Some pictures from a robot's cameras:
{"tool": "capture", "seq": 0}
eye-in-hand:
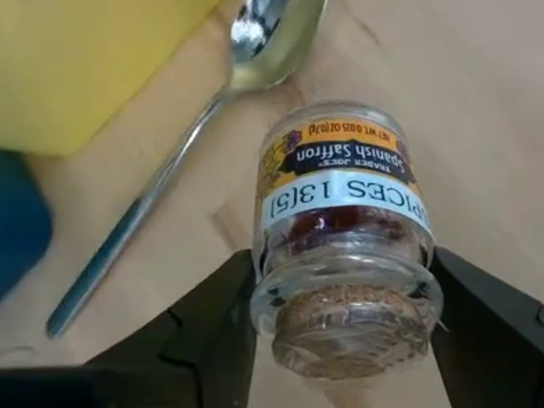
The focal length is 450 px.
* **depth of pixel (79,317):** 0.217 m.
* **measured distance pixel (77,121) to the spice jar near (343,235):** 0.173 m.
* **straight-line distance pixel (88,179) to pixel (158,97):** 0.053 m.
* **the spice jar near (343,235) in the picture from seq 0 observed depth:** 0.087 m.
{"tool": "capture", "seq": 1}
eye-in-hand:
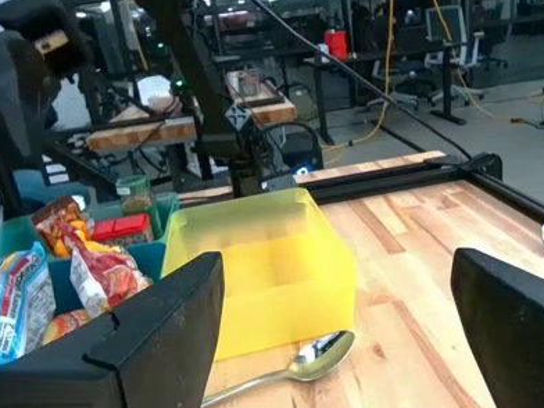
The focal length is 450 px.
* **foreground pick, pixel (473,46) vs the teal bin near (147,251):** The teal bin near (147,251).
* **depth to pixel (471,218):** 0.621 m.
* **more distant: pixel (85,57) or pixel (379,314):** Pixel (379,314).
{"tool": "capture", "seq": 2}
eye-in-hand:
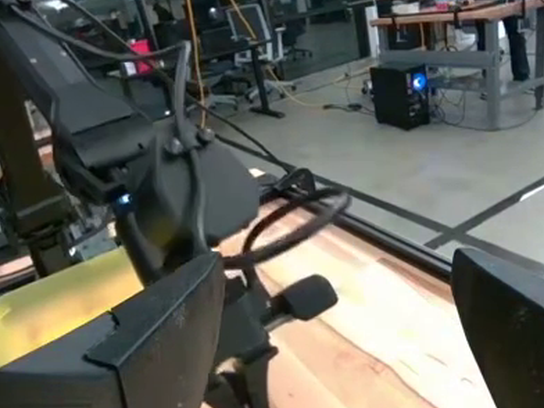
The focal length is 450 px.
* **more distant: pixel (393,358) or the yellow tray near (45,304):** The yellow tray near (45,304).
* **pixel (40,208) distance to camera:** 0.607 m.
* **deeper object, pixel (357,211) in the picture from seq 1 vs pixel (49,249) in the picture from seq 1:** Pixel (357,211) in the picture from seq 1.
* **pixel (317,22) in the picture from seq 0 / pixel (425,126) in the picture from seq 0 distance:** 0.059 m.
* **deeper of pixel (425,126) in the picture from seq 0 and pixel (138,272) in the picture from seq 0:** Pixel (138,272) in the picture from seq 0.
